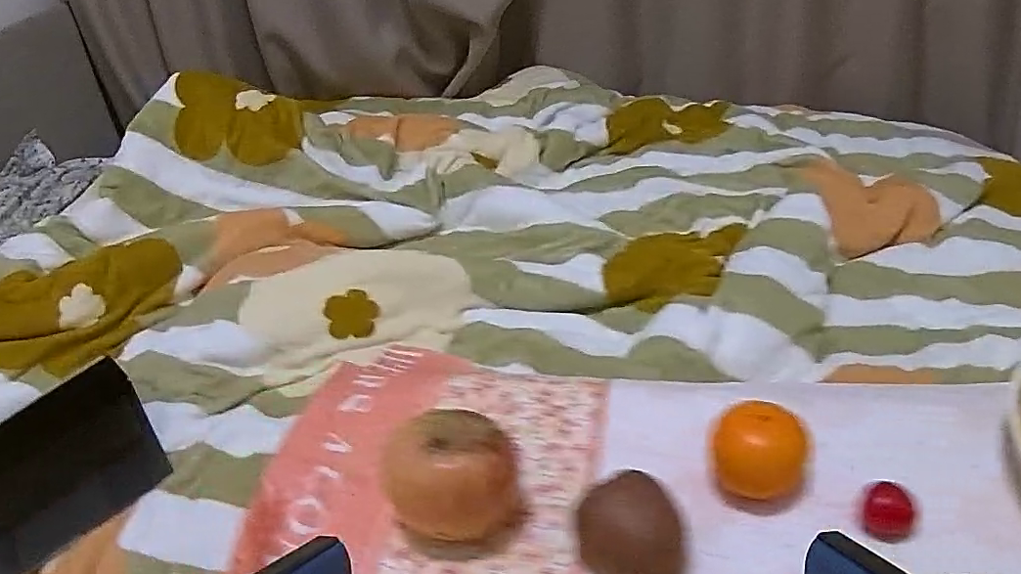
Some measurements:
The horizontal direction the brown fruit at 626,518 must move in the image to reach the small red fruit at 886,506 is right.
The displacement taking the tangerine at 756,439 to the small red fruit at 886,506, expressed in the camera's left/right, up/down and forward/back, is 0.071 meters right, 0.036 meters down and 0.016 meters back.
